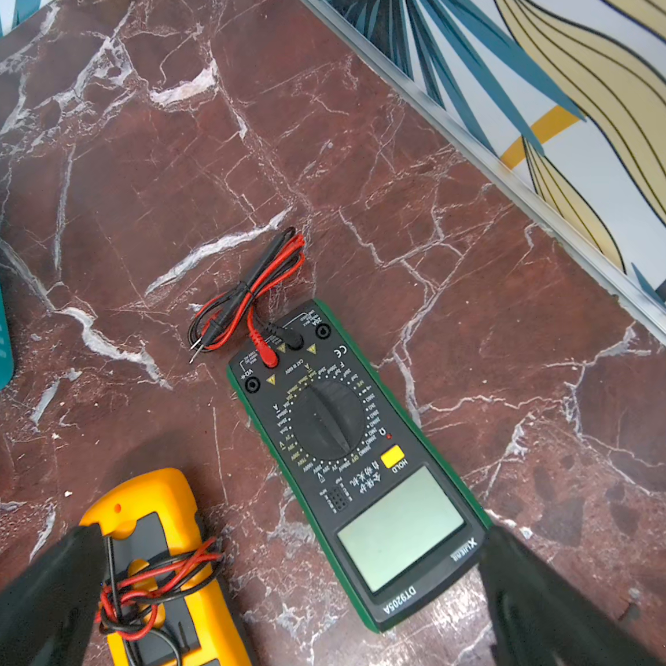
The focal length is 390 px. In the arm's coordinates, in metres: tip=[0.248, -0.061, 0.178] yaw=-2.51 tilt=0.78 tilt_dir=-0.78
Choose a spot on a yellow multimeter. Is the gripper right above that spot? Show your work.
Yellow multimeter: at (159, 582)
Spot straight below the gripper: (324, 493)
Gap right in the picture ≈ -0.093 m
Gap up in the picture ≈ -0.045 m
Picture right, in the arm's axes = (cos(yaw), sin(yaw)) = (cos(-2.51), sin(-2.51)) = (-0.807, -0.590)
Picture up, in the arm's axes = (-sin(yaw), cos(yaw)) = (0.590, -0.807)
Move = gap right × picture right + gap up × picture up = -0.093 × (-0.807, -0.590) + (-0.045) × (0.590, -0.807) = (0.049, 0.091) m
New position = tip + move = (0.248, -0.061) + (0.049, 0.091) = (0.297, 0.030) m
Length of the move = √(0.049² + 0.091²) = 0.103 m
Lined up (within 0.02 m)? 0.103 ≥ 0.02, so no
